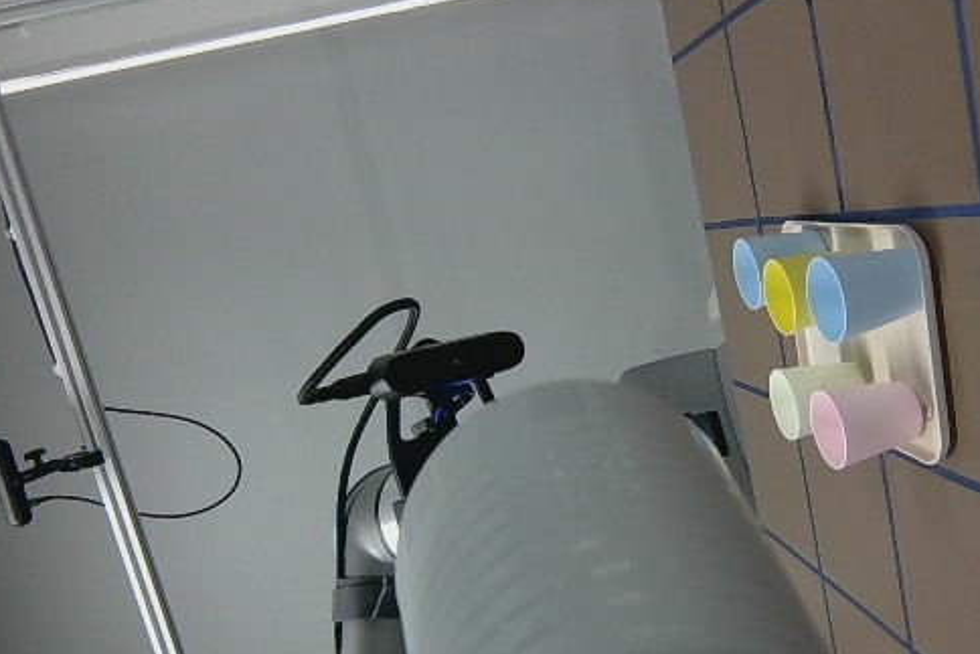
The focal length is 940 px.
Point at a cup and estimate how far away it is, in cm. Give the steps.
Pixel: (857, 422)
Edge pixels: (812, 432), (922, 416)
Size in pixels = sqrt((922 - 812)^2 + (432 - 416)^2) = 111 px
Actual size: about 10.0 cm
Distance from the camera = focal length * actual size / size in pixels = 940 * 10.0 / 111 = 84.7 cm
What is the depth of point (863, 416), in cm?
84.9
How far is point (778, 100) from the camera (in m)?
1.01
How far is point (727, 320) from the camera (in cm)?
136.6
